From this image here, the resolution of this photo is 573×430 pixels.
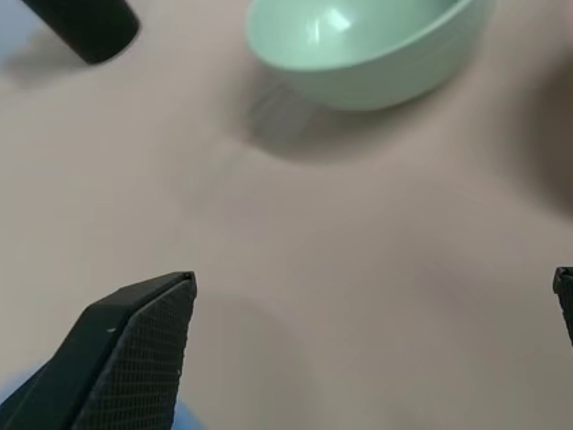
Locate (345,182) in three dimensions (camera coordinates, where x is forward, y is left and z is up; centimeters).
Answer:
(26.6, -3.0, 1.6)

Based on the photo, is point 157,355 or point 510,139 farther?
point 510,139

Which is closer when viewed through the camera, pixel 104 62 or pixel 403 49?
pixel 403 49

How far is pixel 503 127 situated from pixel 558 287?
0.155 meters

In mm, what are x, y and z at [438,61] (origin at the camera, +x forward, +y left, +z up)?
(249, -71, 72)

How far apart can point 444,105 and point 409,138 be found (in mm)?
24

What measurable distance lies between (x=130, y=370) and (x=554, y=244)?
173 mm

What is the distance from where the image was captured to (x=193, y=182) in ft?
1.068

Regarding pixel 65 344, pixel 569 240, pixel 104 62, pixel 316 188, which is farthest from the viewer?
pixel 104 62

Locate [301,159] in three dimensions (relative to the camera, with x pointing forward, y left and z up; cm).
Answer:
(29.2, -0.8, 3.0)

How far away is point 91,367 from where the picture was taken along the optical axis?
2.57 inches

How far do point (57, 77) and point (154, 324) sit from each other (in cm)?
49.9

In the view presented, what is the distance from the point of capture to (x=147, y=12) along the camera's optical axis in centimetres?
50.7

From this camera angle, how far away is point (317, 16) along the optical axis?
12.58 inches

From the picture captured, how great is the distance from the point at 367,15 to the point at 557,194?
0.174m

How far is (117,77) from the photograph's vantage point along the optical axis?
0.460 meters

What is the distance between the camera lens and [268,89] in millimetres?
344

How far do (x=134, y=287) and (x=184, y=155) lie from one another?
0.262 m

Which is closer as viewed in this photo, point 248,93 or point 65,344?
point 65,344

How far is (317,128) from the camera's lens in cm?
30.0

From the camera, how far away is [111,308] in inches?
3.06

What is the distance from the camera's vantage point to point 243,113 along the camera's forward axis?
342 mm

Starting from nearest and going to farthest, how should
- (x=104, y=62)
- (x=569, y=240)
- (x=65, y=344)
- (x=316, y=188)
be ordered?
1. (x=65, y=344)
2. (x=569, y=240)
3. (x=316, y=188)
4. (x=104, y=62)
